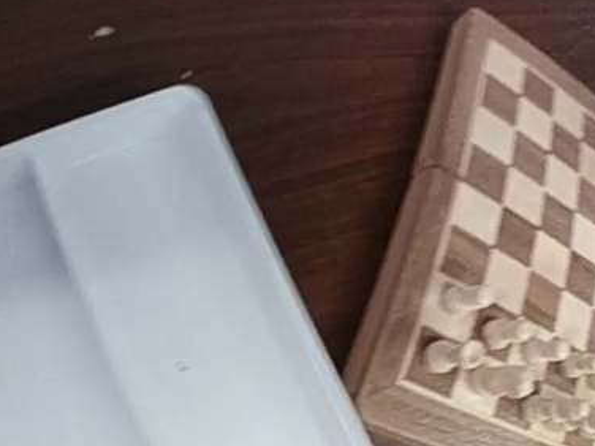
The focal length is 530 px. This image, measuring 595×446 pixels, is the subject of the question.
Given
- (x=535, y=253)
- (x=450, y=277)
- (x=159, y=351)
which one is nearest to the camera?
(x=159, y=351)

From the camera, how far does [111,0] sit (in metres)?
0.284

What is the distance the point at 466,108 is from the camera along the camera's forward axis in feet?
1.027

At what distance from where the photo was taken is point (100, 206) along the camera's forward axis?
0.247m

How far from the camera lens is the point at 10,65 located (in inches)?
9.99

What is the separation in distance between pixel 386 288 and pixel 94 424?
158mm

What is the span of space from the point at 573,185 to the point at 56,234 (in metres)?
0.318

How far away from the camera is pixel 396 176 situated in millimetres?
312

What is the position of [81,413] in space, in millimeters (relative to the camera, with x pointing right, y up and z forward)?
(-98, -88, 219)

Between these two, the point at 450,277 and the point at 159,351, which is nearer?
the point at 159,351

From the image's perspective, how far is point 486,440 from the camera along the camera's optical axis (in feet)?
0.851

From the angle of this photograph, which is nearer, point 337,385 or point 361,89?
point 337,385

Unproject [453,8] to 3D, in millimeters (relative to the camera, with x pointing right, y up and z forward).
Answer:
(120, 162, 374)

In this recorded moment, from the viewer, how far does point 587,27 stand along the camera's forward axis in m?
0.437

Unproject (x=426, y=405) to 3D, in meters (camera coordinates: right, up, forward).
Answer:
(0.066, -0.091, 0.253)

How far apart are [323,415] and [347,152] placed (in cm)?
14.7

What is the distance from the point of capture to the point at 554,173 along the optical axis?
32.6cm

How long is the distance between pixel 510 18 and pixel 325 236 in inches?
10.31

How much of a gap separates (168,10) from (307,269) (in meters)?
0.173

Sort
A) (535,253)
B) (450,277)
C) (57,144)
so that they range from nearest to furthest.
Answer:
(57,144)
(450,277)
(535,253)

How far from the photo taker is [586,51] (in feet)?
1.389

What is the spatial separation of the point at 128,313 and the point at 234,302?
5.2cm

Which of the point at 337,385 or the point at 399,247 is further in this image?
the point at 399,247
